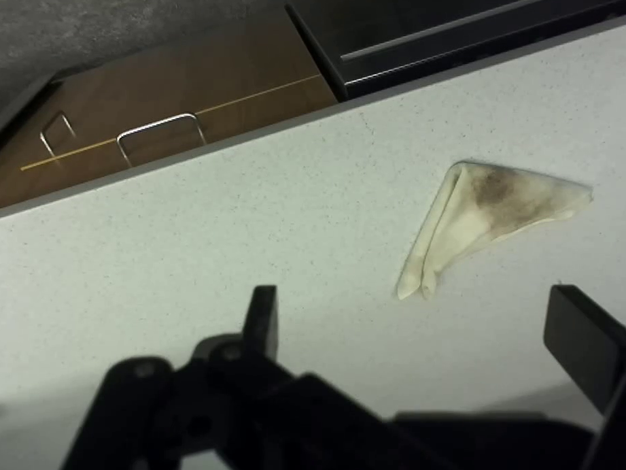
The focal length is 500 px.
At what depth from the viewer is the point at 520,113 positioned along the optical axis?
56.4cm

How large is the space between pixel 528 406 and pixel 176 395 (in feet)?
3.048

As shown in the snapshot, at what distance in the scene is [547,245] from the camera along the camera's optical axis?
0.680 m

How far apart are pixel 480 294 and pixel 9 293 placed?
24.39 inches

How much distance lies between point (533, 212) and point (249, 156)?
0.356m

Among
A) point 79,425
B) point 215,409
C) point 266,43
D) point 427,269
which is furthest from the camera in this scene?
point 266,43

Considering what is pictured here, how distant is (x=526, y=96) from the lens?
553 mm

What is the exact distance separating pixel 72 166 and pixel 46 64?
84.4cm

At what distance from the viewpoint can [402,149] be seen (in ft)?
1.873

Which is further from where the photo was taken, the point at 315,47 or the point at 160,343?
the point at 315,47

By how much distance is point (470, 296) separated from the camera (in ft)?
2.351

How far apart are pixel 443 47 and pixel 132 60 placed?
0.818 meters

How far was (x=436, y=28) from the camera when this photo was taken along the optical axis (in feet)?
2.104

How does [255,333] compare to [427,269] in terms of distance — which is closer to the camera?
[255,333]

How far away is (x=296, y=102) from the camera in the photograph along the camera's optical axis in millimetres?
622

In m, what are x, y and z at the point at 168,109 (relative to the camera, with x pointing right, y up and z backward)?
(-0.216, 0.187, -0.743)

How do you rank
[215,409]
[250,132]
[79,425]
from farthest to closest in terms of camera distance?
[79,425] > [250,132] > [215,409]

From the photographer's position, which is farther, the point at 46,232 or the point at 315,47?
the point at 315,47

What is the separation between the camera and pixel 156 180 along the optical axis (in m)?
0.552

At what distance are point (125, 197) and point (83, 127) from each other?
0.299 metres

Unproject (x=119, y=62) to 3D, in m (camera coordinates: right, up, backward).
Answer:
(-0.454, 0.406, -1.175)

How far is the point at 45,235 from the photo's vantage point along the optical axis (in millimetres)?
570

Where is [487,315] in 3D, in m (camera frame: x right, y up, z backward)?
(0.261, -0.121, -0.743)
